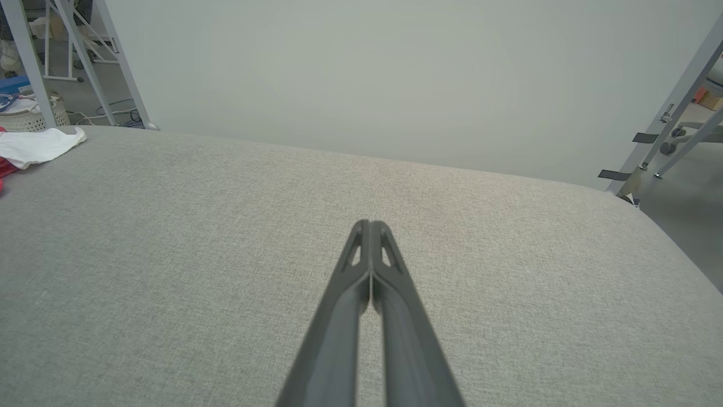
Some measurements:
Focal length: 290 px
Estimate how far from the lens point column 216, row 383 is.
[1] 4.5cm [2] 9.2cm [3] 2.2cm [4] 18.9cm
[4] 18.9cm
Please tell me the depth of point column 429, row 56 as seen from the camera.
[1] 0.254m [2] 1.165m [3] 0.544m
[3] 0.544m
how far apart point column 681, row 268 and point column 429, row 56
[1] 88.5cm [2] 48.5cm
[2] 48.5cm
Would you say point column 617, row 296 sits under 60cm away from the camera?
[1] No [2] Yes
[2] Yes
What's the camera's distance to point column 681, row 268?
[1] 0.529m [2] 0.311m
[2] 0.311m
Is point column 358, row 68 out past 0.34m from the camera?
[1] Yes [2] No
[1] Yes
